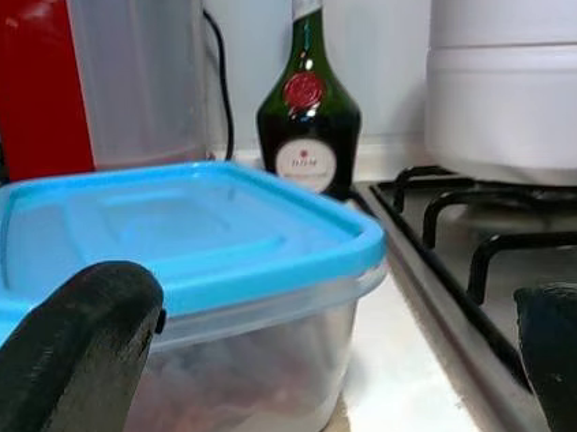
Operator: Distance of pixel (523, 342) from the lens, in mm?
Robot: 99 mm
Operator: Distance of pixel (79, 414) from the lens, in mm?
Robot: 66 mm
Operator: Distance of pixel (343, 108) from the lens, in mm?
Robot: 504 mm
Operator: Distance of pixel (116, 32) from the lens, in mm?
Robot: 383 mm
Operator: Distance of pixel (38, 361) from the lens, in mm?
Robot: 63 mm
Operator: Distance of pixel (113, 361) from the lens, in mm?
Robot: 78 mm
